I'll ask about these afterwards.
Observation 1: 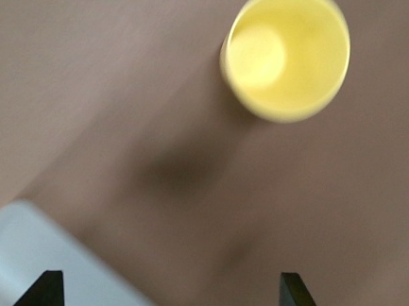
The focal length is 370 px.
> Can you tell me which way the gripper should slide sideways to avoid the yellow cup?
left
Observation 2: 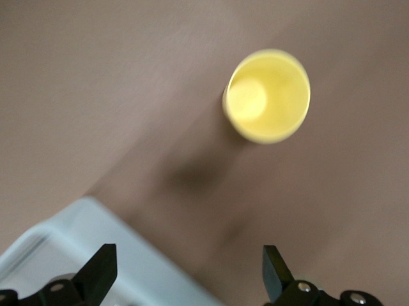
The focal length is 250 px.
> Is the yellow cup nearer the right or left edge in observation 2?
right
